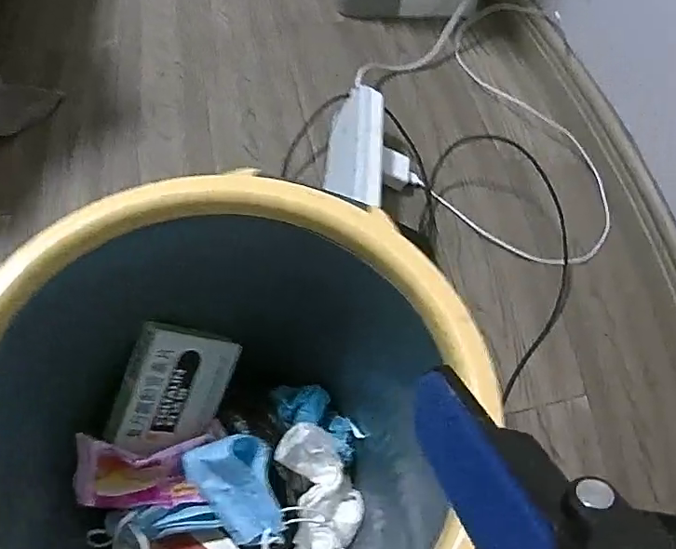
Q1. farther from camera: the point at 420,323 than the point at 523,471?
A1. yes

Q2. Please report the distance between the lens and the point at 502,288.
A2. 0.598m

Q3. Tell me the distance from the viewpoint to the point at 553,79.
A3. 0.750m

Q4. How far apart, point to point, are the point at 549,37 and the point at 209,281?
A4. 0.655m

